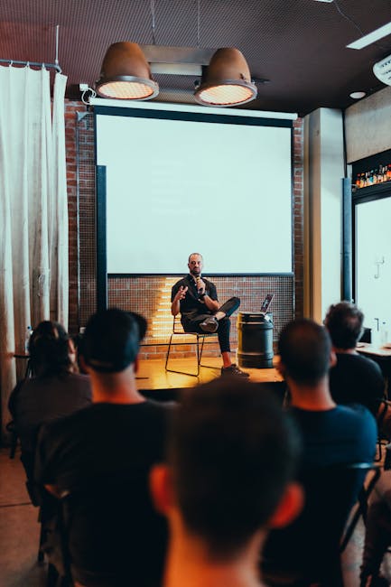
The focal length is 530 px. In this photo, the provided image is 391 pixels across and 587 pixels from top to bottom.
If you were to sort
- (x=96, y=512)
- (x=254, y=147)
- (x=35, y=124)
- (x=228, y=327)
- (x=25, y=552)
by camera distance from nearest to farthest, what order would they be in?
(x=96, y=512) → (x=25, y=552) → (x=35, y=124) → (x=228, y=327) → (x=254, y=147)

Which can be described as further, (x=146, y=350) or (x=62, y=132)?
(x=146, y=350)

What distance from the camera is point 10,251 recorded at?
13.4 ft

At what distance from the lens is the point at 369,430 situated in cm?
155

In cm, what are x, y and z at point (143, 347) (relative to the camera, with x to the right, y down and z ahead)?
(-60, 61, 605)

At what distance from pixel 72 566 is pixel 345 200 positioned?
4.91 metres

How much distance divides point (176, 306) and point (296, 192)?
7.87 ft

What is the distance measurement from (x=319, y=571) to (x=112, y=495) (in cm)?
63

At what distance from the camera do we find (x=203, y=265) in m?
6.05

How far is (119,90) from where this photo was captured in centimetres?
346

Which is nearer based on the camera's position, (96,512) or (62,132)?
(96,512)

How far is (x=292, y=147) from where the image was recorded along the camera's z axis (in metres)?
6.38

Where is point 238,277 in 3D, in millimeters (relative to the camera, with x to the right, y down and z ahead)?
(510, -186, 6258)

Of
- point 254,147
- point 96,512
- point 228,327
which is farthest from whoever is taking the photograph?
point 254,147

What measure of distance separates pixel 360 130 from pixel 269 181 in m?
1.17

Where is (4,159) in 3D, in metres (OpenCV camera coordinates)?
(-1.47, -1.03, 4.08)

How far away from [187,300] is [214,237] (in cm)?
111

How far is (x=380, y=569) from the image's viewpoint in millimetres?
2338

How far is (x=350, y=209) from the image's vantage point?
590cm

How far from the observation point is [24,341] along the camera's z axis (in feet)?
13.8

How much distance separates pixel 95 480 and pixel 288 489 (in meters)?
0.78

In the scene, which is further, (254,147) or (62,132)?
(254,147)

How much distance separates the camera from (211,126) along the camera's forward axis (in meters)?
6.13
